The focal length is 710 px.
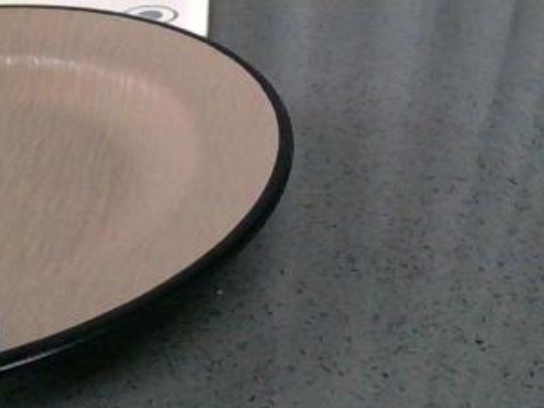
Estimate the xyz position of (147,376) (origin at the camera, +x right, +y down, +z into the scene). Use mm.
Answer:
(-35, 49, 201)

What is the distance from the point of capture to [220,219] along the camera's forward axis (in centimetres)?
18.9

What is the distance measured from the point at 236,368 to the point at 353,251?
6.9 centimetres

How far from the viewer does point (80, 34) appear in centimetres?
29.5

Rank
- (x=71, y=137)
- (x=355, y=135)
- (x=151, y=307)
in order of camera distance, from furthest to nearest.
(x=355, y=135) > (x=71, y=137) > (x=151, y=307)

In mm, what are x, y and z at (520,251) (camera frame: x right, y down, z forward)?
(88, 16, 261)

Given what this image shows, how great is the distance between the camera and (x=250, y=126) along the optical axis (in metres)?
0.23

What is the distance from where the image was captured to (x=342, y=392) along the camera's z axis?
7.93 inches

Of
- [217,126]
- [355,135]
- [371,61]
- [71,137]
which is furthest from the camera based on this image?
[371,61]

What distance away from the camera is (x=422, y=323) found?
22.7cm

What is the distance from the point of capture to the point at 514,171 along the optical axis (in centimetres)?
30.8

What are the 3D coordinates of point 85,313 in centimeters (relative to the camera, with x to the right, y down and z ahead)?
(-4.2, 2.4, 15.7)

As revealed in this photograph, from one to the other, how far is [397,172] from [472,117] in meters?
0.07

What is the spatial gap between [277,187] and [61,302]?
0.07 m

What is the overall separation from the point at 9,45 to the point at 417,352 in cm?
20.8

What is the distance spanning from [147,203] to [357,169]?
10.6cm

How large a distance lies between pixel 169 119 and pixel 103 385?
0.10 metres

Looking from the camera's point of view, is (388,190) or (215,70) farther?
(388,190)

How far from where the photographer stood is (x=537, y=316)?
0.23m

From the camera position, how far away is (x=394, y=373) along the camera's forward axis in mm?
208

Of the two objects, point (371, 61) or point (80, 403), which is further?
point (371, 61)

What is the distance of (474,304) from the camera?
0.24 metres

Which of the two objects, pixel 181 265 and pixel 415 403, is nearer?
pixel 181 265
